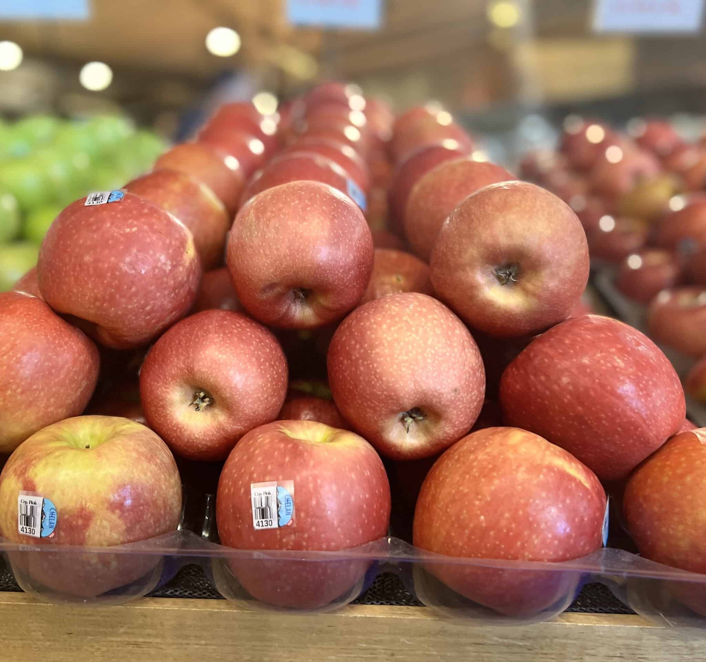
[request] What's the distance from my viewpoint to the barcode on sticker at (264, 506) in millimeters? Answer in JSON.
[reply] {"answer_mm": 395}
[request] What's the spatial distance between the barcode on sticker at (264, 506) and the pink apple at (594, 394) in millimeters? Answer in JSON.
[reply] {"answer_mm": 151}
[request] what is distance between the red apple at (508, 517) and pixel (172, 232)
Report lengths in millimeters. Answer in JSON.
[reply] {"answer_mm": 201}
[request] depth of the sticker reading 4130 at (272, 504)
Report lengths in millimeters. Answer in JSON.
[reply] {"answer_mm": 395}
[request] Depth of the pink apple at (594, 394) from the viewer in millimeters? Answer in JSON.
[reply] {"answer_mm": 423}
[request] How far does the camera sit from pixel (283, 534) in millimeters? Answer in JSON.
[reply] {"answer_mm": 396}
